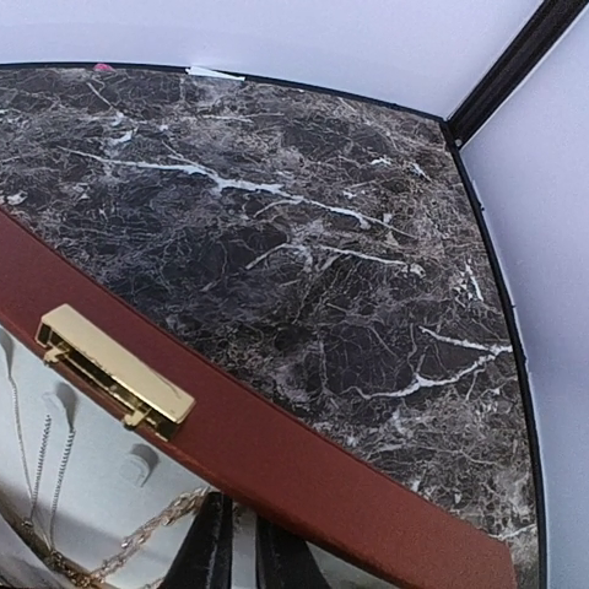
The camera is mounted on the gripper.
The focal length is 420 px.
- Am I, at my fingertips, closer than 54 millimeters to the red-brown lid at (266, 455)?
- Yes.
